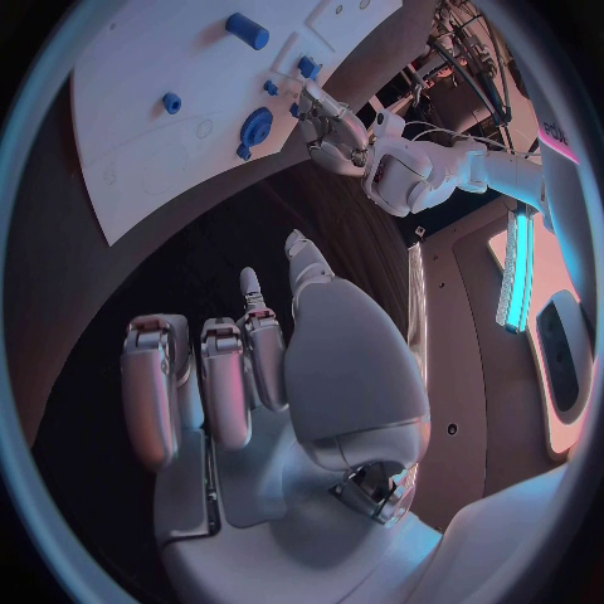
Prompt: Can you tell if the surface at [436, 267] is closer to the camera than the surface at [451, 286]? Yes or no?
Response: No

Prompt: Is the surface at [229, 195] nearer the camera than the surface at [225, 176], or is it the reverse?
Response: The surface at [225, 176]

Prompt: What's the camera's distance to the surface at [365, 228]?
Response: About 155.0 centimetres

Prompt: How far is the surface at [365, 228] to the surface at [229, 195]?
Response: About 150.5 centimetres

Prompt: Tell me the distance between the surface at [175, 190] and the surface at [436, 267].
Response: About 266.2 centimetres

